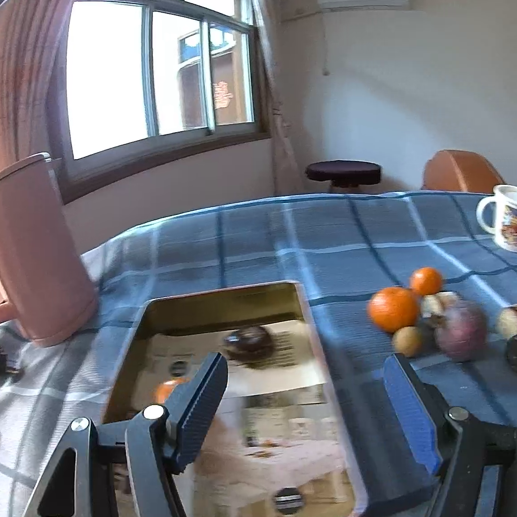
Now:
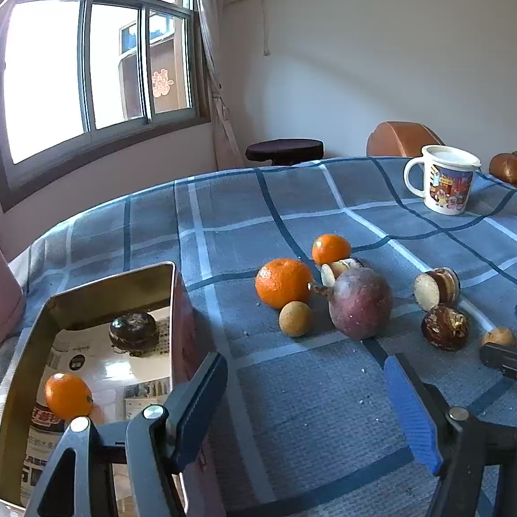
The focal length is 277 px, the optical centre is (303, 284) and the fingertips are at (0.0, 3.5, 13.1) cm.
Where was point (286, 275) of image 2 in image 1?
[402, 303]
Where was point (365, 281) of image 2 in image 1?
[473, 312]
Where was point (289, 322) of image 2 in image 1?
[407, 344]
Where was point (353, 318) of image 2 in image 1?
[463, 344]
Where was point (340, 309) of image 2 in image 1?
[451, 335]
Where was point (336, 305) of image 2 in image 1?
[447, 331]
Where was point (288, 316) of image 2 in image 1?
[406, 339]
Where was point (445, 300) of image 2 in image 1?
out of view
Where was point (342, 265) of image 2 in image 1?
[447, 297]
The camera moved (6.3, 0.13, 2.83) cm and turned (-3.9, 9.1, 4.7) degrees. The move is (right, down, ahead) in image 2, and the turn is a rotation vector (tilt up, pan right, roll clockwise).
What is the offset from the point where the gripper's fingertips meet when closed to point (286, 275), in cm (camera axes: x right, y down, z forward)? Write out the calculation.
Same point in image 1: (402, 303)
Lens distortion: too large to triangulate
Depth ≈ 21.9 cm
Right of the camera = (x - centre x) · depth / focal length = (286 - 303) · 21.9 / 277 = -1.3 cm
Down from the camera = (y - centre y) · depth / focal length = (275 - 284) · 21.9 / 277 = -0.7 cm
Offset = (right, down, depth) - fingertips = (-1.3, -0.7, 21.9) - (0.0, 3.5, 13.1) = (-1.3, -4.2, 8.8) cm
Between the fingers? no
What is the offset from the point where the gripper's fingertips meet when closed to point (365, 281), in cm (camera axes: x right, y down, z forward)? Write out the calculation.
Same point in image 1: (473, 312)
Lens distortion: too large to triangulate
Depth ≈ 18.5 cm
Right of the camera = (x - centre x) · depth / focal length = (365 - 303) · 18.5 / 277 = 4.1 cm
Down from the camera = (y - centre y) · depth / focal length = (281 - 284) · 18.5 / 277 = -0.2 cm
Offset = (right, down, depth) - fingertips = (4.1, -0.2, 18.5) - (0.0, 3.5, 13.1) = (4.1, -3.7, 5.4) cm
Between the fingers? no
